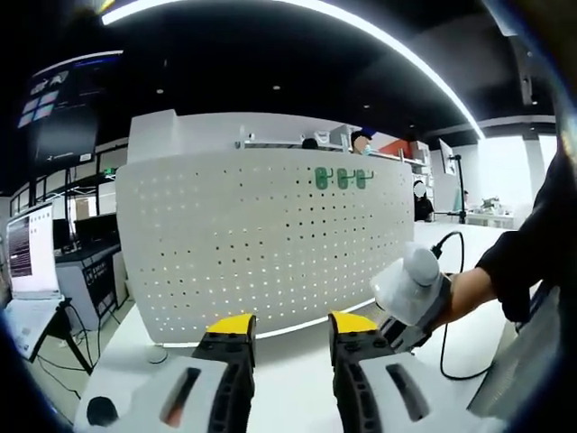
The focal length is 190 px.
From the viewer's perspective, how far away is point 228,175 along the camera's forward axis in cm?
30.6

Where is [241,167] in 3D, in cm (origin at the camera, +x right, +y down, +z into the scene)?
(-8.4, -9.9, 31.2)

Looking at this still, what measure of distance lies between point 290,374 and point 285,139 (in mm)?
3159

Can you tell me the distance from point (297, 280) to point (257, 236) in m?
0.120

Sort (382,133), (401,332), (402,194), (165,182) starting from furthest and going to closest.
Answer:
(382,133) → (402,194) → (165,182) → (401,332)

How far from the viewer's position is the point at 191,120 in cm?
236.1

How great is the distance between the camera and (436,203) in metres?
3.845

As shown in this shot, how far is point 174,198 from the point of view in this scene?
278 millimetres

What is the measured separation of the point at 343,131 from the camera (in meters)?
2.735

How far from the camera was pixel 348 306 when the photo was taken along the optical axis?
42.1 centimetres

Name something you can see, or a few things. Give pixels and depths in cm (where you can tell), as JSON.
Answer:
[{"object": "laptop", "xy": [32, 261]}, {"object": "white pegboard mounting plate", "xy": [261, 244], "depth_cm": 33.7}]

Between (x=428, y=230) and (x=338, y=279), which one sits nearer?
(x=338, y=279)

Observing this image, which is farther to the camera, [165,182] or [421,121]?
[421,121]

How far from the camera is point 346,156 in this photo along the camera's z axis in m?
0.382

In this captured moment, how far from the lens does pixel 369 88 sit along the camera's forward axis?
216.0cm

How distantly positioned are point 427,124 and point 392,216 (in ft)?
14.296

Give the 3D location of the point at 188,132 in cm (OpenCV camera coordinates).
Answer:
(-154.2, -141.0, 237.1)

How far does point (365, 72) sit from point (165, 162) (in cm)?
276.9
